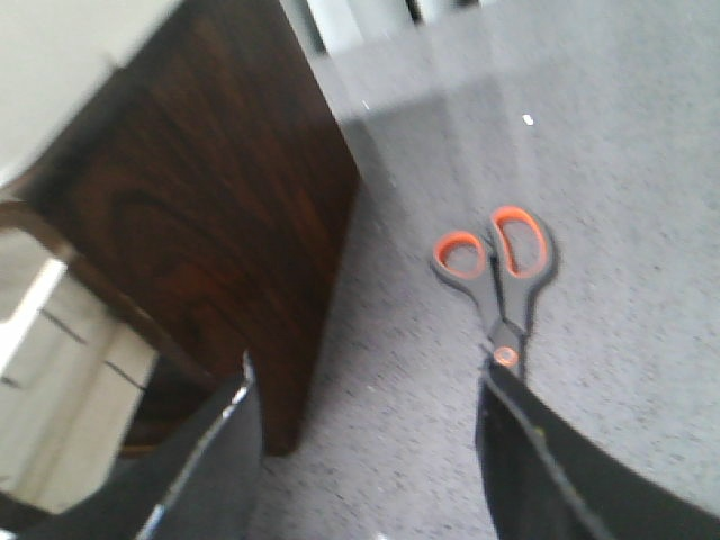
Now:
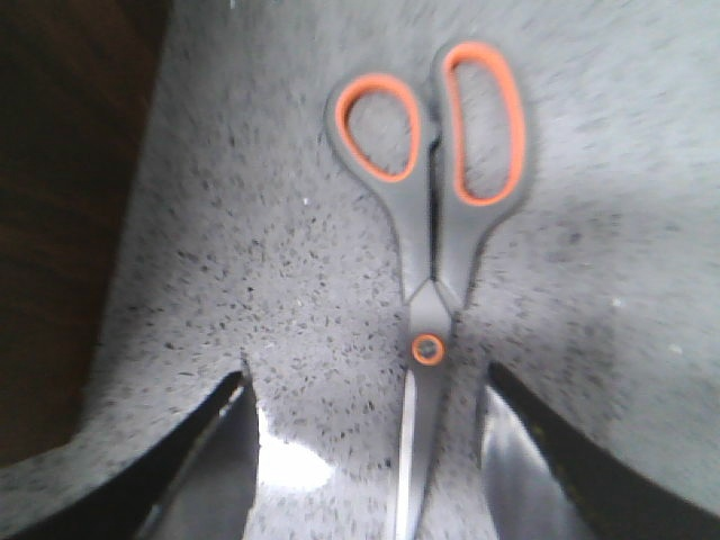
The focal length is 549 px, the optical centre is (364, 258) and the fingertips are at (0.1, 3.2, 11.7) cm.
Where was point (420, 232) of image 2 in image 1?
[490, 296]
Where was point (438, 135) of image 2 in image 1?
[495, 253]
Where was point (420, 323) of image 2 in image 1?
[498, 343]
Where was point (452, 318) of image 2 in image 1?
[520, 340]
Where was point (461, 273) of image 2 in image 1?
[521, 314]
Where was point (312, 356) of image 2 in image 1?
[434, 381]
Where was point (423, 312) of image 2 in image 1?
[499, 337]
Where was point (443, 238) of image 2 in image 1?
[506, 299]
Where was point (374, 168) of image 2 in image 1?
[459, 273]
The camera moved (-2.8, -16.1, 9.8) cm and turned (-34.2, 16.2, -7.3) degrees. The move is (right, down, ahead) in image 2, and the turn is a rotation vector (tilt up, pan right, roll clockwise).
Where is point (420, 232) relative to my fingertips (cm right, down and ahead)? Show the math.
Match in image 1: (490, 296)
Lens distortion: small
With the camera's turn undone = (490, 296) rotated by (34.2, -16.2, 7.3) degrees = (352, -52)
Parallax in y = -52 − 232 = -284 px
Pixels from centre = -52 − 258 = -310 px
Depth = (focal length × move down − pixels from centre × move ahead) / parallax = (549 × (-16.1) − (-310) × 9.8) / (-284) = (-8838.9 − (-3038)) / (-284) = -5800.9 / (-284) = 20.4 cm
Right of the camera = (x − centre x) × depth / focal length = (420 − 364) × 20.4 / 549 = 2.1 cm
Down from the camera = (y − centre y) × depth / focal length = (232 − 258) × 20.4 / 549 = -1.0 cm
Offset = (right, down, depth) − fingertips = (2.1, -1.0, 20.4) − (0.1, 3.2, 11.7) = (2.0, -4.2, 8.7) cm
Between the fingers? no
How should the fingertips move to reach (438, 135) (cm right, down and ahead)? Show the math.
Match in image 1: (495, 253)
Lens distortion: small
With the camera's turn undone = (495, 253) rotated by (34.2, -16.2, 7.3) degrees = (367, -107)
Parallax in y = -107 − 135 = -242 px
Pixels from centre = -107 − 258 = -365 px
Depth = (focal length × move down − pixels from centre × move ahead) / parallax = (549 × (-16.1) − (-365) × 9.8) / (-242) = (-8838.9 − (-3577)) / (-242) = -5261.9 / (-242) = 21.7 cm
Right of the camera = (x − centre x) × depth / focal length = (438 − 364) × 21.7 / 549 = 2.9 cm
Down from the camera = (y − centre y) × depth / focal length = (135 − 258) × 21.7 / 549 = -4.9 cm
Offset = (right, down, depth) − fingertips = (2.9, -4.9, 21.7) − (0.1, 3.2, 11.7) = (2.8, -8.1, 10.0) cm
Between the fingers? no
